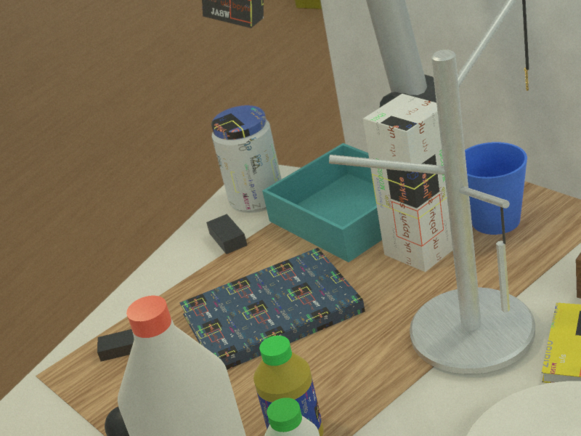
Estimate depth: the bottle at (x=285, y=380). (Unit: mm) Leave out the unit.
935

Check whether the distance from the camera to the cup at (x=499, y=186) is below 700 mm. Yes or no?
no

how far away is the bin at (x=330, y=201) from the camera in this shot
(Unit: mm) Leave out the unit.
1367

does the jar at (x=245, y=155) exceed 960 mm in distance from the camera
Yes or no?
yes

